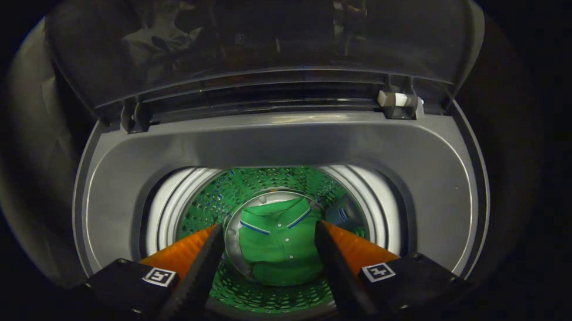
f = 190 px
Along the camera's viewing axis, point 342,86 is 13.2 cm out.
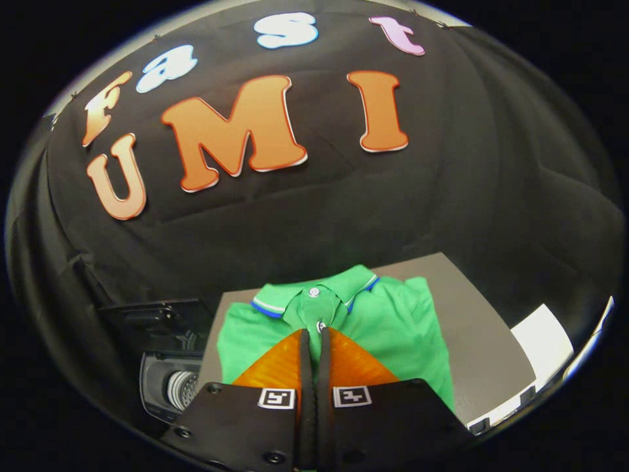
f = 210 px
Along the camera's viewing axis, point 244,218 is 63.5 cm out.
